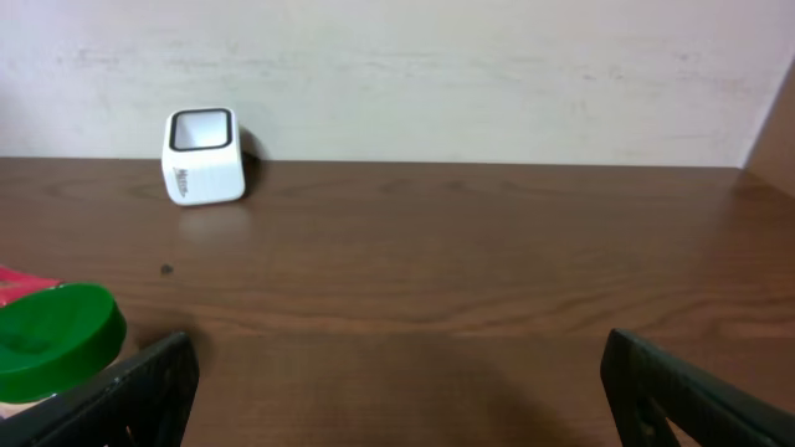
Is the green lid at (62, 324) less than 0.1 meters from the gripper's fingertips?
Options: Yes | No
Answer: No
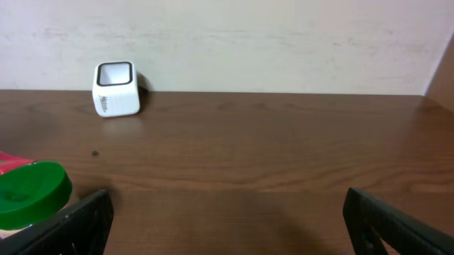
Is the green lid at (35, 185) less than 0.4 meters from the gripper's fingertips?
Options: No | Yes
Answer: Yes
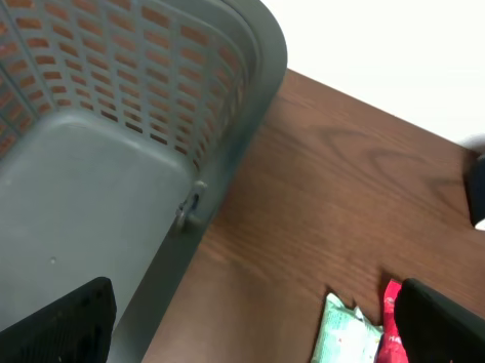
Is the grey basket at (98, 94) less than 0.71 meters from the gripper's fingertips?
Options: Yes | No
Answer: Yes
